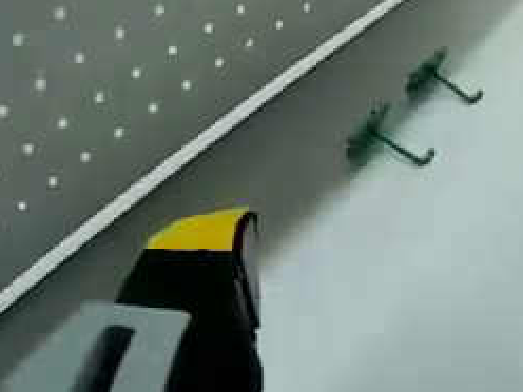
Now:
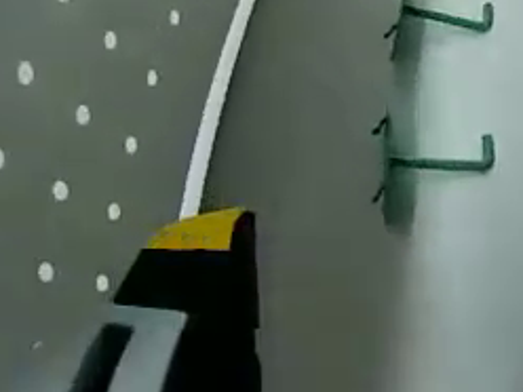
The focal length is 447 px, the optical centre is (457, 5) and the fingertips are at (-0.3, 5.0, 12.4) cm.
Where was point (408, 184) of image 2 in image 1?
[373, 147]
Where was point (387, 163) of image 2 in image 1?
[369, 130]
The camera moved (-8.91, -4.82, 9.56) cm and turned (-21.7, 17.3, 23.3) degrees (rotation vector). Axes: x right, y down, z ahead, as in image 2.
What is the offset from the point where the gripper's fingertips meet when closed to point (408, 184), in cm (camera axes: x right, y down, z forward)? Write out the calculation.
In image 1: (373, 147)
Lens distortion: noticeable, but triangulation still works here
Corrected for the turn = (373, 147) rotated by (21.7, -17.3, -23.3) degrees = (266, 31)
Shift in y = 31 − 184 = -153 px
Pixels from centre = 31 − 5 = 26 px
Depth = (focal length × move down − pixels from centre × move ahead) ÷ shift = (447 × (-4.82) − 26 × 9.56) ÷ (-153) = (-2154.54 − 248.56) ÷ (-153) = -2403.1 ÷ (-153) = 15.7 cm
Right of the camera ≈ -1.8 cm
Down from the camera ≈ 6.7 cm
Offset = (right, down, depth) − fingertips = (-1.8, 6.7, 15.7) − (-0.3, 5.0, 12.4) = (-1.5, 1.7, 3.3) cm
Would the fingertips close on that exact spot? no
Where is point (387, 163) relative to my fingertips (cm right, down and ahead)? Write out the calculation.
In image 1: (369, 130)
Lens distortion: small
Corrected for the turn = (369, 130) rotated by (21.7, -17.3, -23.3) degrees = (253, 18)
Shift in y = 18 − 163 = -145 px
Pixels from centre = 18 − 5 = 13 px
Depth = (focal length × move down − pixels from centre × move ahead) ÷ shift = (447 × (-4.82) − 13 × 9.56) ÷ (-145) = (-2154.54 − 124.28) ÷ (-145) = -2278.82 ÷ (-145) = 15.7 cm
Right of the camera ≈ -2.6 cm
Down from the camera ≈ 5.9 cm
Offset = (right, down, depth) − fingertips = (-2.6, 5.9, 15.7) − (-0.3, 5.0, 12.4) = (-2.3, 0.9, 3.3) cm
Would the fingertips close on that exact spot? no
